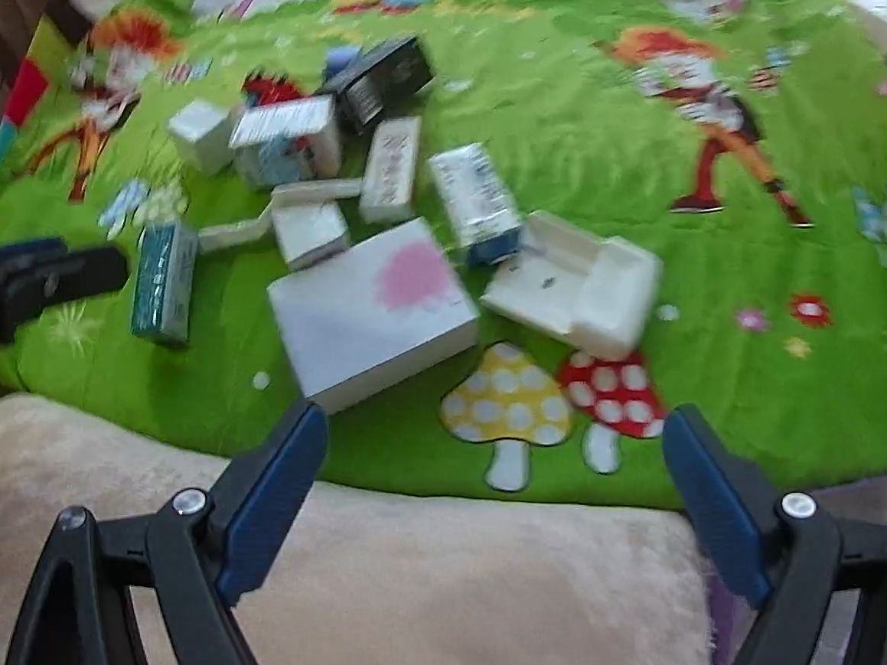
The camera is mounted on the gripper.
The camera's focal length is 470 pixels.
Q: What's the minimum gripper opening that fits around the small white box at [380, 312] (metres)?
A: approximately 0.088 metres
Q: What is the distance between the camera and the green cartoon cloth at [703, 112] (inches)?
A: approximately 13.8 inches
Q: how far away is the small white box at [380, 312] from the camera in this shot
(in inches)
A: approximately 8.4 inches
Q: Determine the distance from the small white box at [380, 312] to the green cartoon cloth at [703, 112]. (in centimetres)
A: approximately 30.7 centimetres
